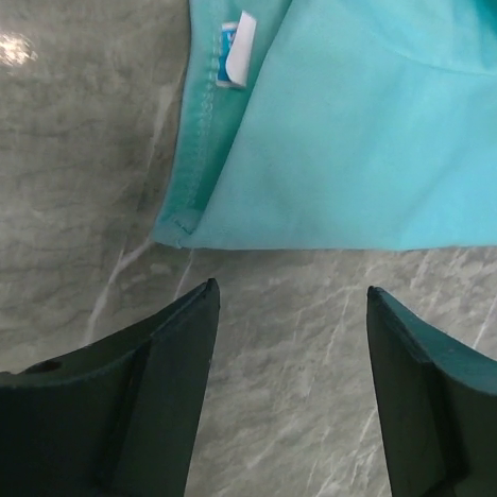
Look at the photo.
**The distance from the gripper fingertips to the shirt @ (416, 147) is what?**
I estimate 123 millimetres.

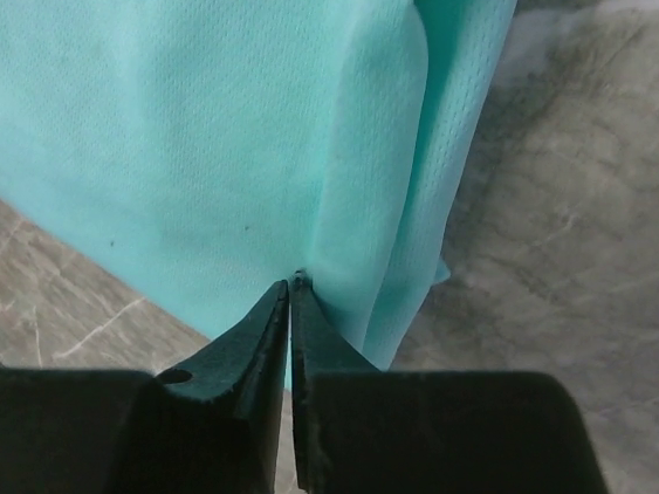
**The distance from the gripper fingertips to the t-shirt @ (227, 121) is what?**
I estimate 59 millimetres.

